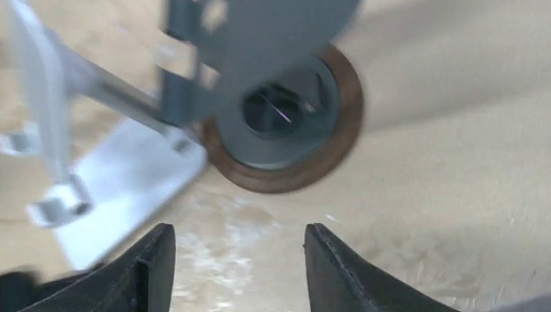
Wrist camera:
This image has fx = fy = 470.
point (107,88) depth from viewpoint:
19.8 cm
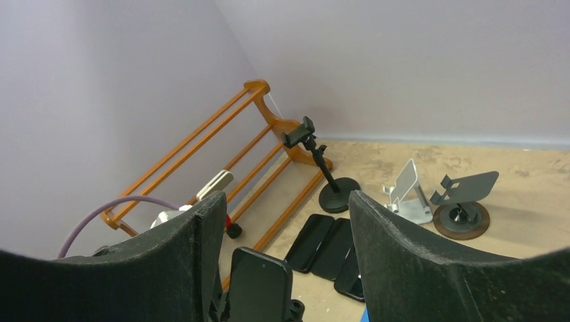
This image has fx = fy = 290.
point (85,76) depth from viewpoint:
68.8 cm
